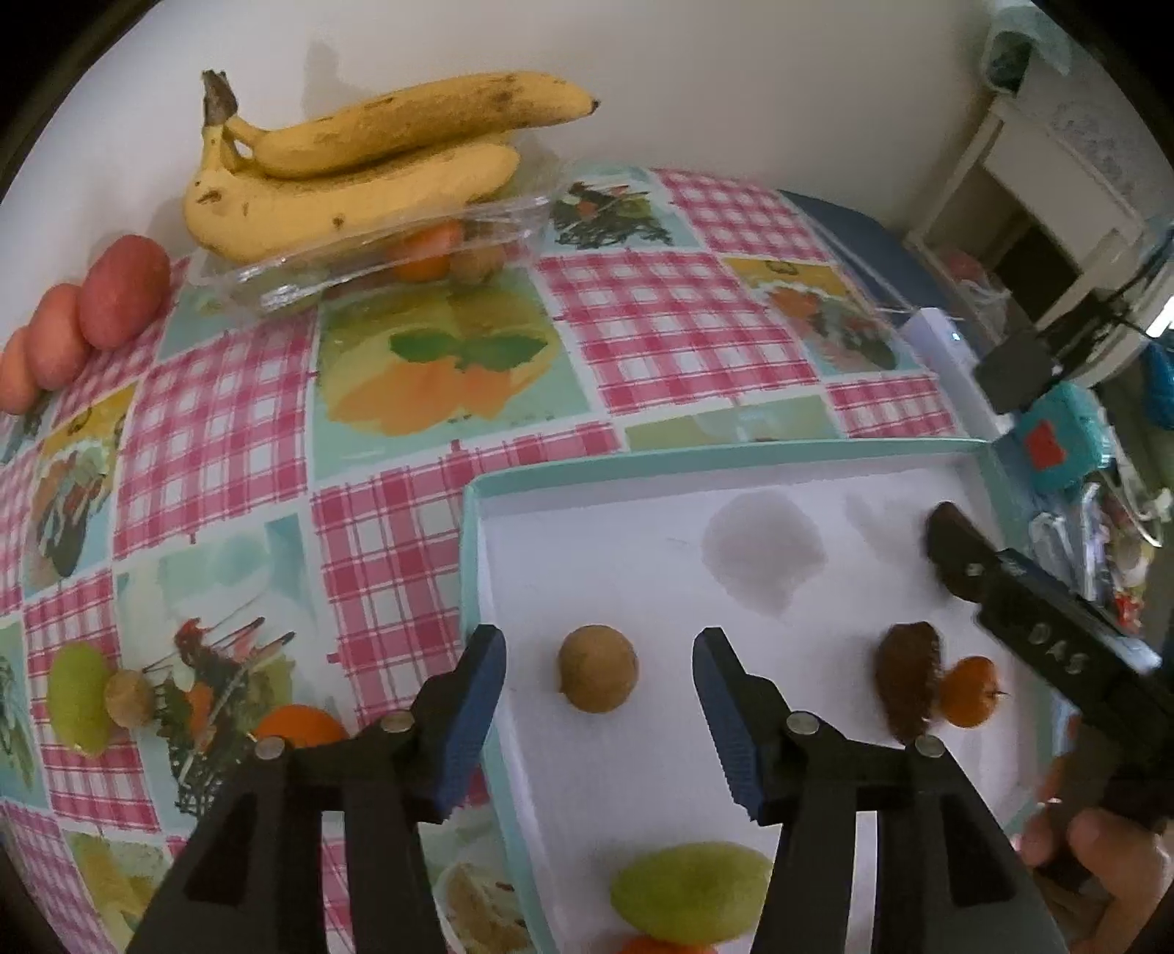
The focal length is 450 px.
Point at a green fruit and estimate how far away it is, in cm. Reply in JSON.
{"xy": [703, 892], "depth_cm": 9.6}
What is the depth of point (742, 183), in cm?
31.3
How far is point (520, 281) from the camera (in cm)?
21.4
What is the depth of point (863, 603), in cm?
17.6
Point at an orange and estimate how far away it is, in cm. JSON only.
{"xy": [303, 726], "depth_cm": 10.5}
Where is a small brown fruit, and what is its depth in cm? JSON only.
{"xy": [596, 657], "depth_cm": 12.9}
